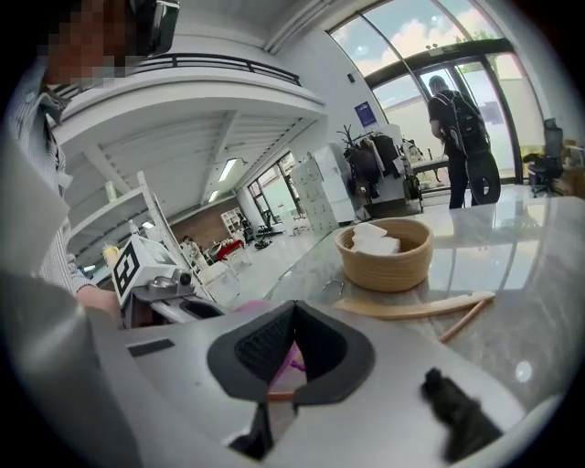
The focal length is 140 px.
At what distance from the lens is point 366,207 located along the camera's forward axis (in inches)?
100.94

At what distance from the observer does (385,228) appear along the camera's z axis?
1.009 feet

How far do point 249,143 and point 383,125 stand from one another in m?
3.036

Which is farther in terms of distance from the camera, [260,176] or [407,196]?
[260,176]

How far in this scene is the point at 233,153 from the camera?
10.152 feet

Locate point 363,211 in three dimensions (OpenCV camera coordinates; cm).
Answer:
(130.9, -42.5, 248.7)

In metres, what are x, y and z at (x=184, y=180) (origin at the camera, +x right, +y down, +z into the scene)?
(-3.007, -1.436, 2.994)

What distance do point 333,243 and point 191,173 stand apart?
401.5 cm

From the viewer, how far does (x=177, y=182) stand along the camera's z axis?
9.358ft

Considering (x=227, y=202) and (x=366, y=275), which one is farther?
(x=227, y=202)

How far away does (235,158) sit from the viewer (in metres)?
2.767

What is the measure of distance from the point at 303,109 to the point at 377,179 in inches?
76.11

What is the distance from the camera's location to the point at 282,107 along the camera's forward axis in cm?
181.9

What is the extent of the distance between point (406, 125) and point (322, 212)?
271.6 centimetres

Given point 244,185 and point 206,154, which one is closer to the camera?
point 206,154

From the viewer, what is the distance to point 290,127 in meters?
3.087

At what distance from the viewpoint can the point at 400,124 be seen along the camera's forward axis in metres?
1.934

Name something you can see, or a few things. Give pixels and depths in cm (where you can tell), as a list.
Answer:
- woven basket (384,255): 19.6 cm
- person (462,138)
